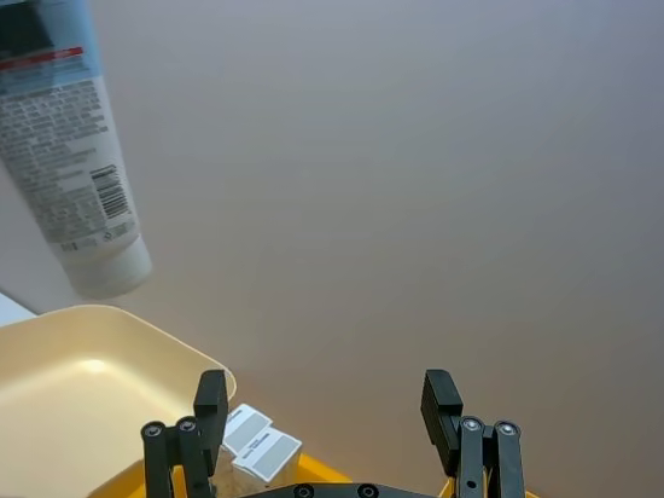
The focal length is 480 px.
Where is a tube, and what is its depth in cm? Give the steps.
Location: (38, 105)
Endpoints: (21, 57), (80, 294)
Size in the image = √((80 − 21)² + (294 − 57)²) = 244 px
Physical size ≈ 12.0 cm
Depth = focal length × physical size ÷ size in the image = 480 × 12.0 ÷ 244 = 23.6 cm
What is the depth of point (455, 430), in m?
0.149
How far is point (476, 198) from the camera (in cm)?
37.1
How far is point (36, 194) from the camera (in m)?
0.232
